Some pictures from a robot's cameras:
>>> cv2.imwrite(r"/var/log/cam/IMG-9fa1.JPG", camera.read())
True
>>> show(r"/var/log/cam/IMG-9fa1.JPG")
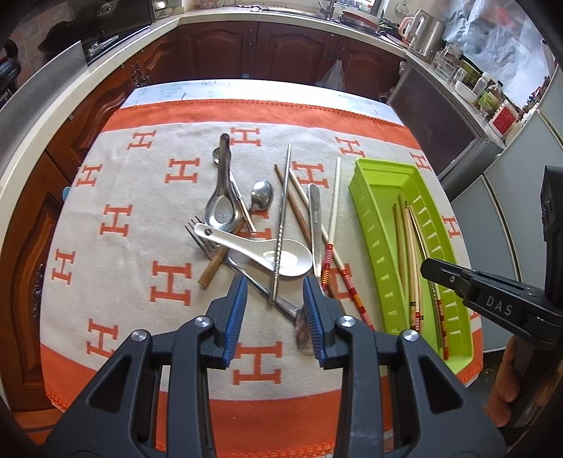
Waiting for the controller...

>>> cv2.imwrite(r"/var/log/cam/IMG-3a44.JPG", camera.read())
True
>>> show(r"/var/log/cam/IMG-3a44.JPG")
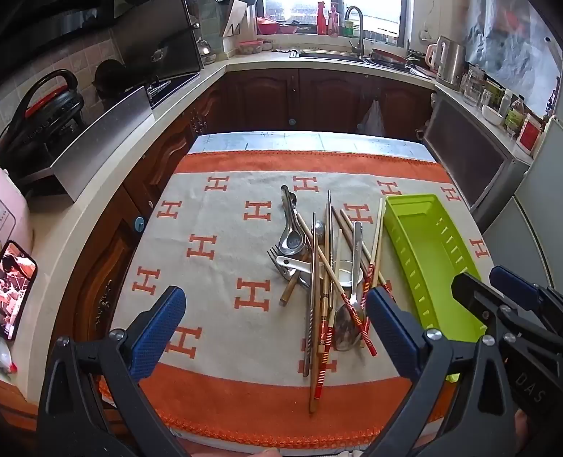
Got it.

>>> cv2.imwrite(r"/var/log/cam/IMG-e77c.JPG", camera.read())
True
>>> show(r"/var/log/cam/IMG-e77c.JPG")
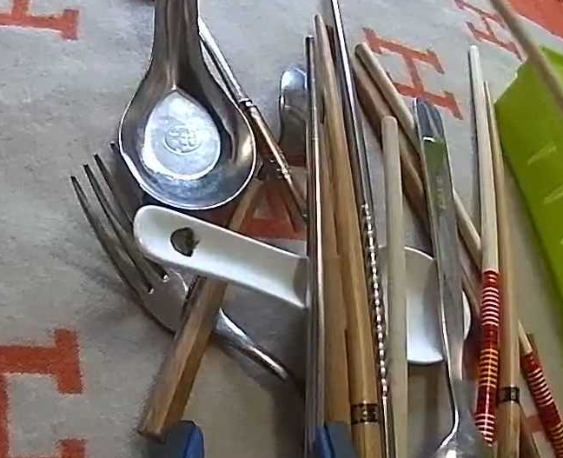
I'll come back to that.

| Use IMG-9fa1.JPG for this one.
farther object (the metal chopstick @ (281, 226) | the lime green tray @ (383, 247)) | The metal chopstick. |
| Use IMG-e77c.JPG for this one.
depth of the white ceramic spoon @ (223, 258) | 13 cm. |
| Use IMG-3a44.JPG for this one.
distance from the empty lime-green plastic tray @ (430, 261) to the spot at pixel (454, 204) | 19 cm. |
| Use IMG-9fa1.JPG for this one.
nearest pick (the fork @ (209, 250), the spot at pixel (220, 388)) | The spot at pixel (220, 388). |
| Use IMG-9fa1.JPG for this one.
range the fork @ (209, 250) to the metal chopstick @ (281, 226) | 8 cm. |
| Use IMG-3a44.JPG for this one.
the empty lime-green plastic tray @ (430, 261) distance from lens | 30 cm. |
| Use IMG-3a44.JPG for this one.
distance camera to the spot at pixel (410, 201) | 34 cm. |
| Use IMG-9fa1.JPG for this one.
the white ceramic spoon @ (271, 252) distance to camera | 22 cm. |
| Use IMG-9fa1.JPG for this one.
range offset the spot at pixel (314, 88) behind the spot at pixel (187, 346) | 37 cm. |
